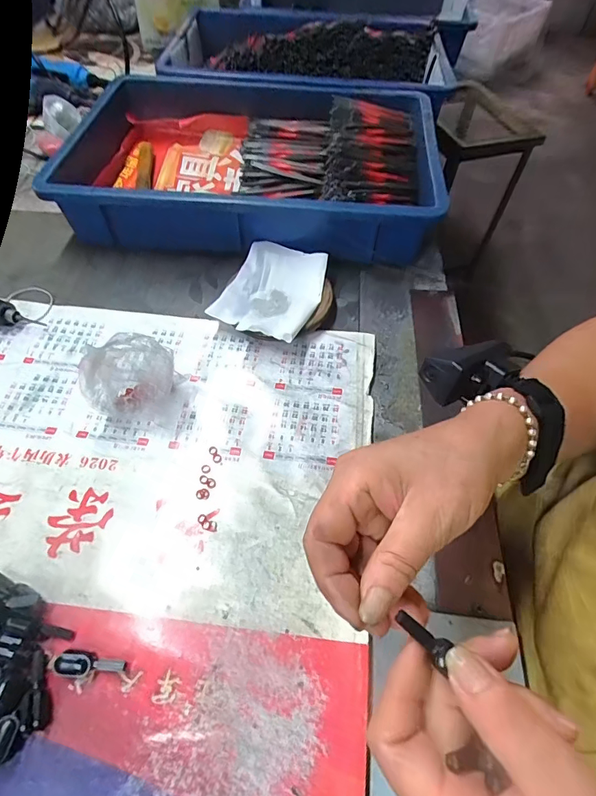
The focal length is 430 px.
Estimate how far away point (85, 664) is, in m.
0.27
